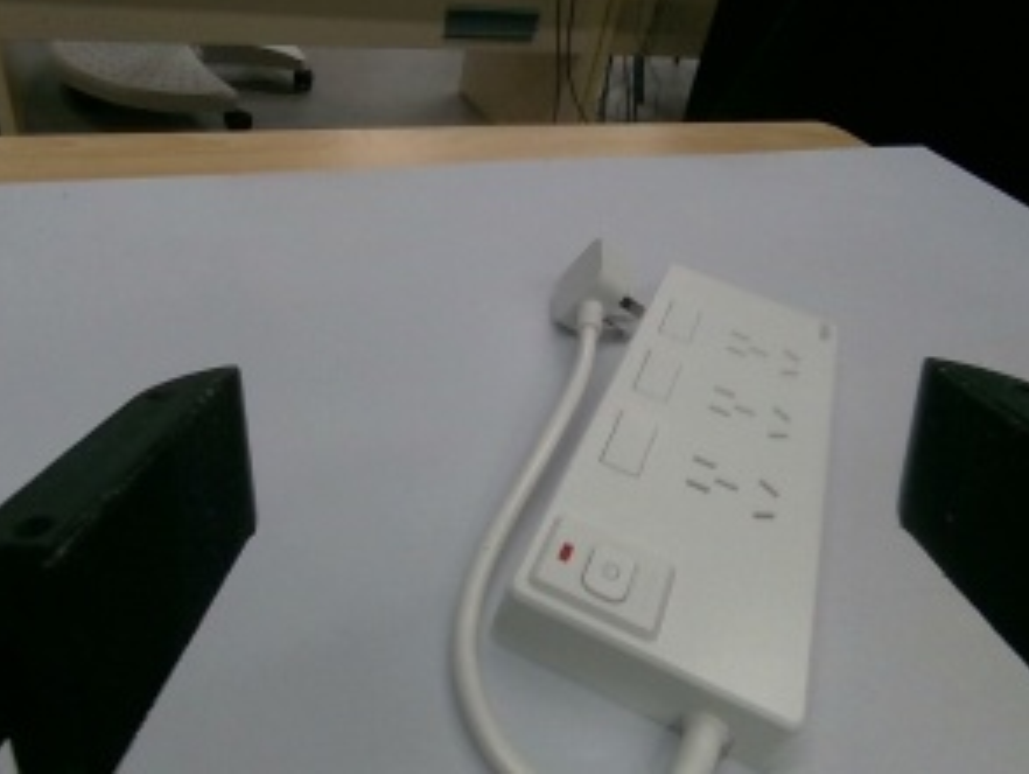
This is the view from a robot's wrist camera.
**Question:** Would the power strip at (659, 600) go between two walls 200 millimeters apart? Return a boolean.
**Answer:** true

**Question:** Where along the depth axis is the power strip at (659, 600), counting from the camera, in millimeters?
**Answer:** around 215 millimeters

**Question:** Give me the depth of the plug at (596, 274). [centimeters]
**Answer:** around 33.4 centimeters

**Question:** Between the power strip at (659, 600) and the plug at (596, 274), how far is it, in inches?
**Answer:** around 6.2 inches

